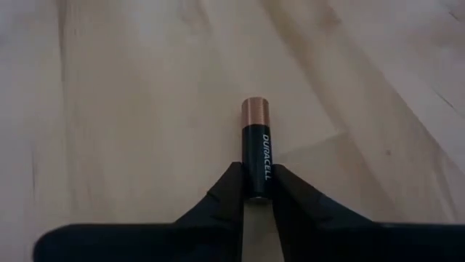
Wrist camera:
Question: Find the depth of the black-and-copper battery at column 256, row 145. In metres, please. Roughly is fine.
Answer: It's 0.10 metres away.

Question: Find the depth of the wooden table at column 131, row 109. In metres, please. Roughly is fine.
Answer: It's 0.12 metres away.

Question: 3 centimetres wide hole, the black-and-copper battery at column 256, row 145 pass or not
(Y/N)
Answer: Y.

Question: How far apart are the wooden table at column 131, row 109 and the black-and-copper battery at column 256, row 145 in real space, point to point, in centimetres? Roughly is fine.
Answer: That's roughly 7 centimetres.

